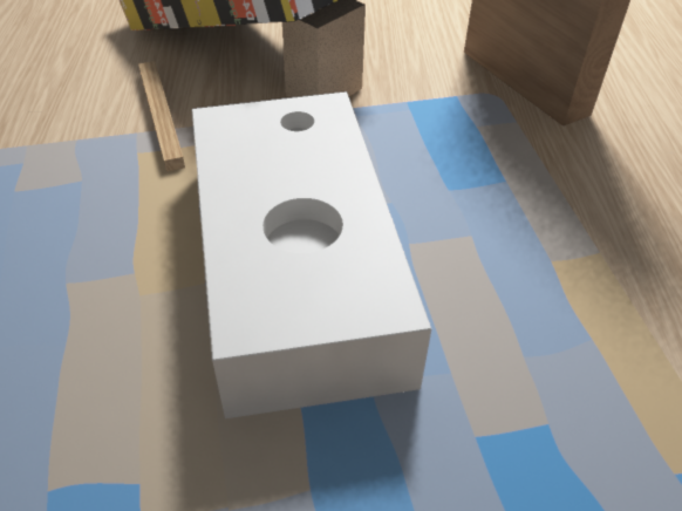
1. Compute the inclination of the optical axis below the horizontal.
46 degrees
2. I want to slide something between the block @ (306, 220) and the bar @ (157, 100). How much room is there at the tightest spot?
12 millimetres
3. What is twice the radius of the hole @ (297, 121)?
19 millimetres
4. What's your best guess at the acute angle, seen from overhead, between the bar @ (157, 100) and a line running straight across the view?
71 degrees
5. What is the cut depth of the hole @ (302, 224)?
14 millimetres
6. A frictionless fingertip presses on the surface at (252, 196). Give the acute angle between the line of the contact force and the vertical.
0 degrees
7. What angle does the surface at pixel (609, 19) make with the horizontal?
90 degrees
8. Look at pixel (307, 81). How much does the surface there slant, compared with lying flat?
90 degrees
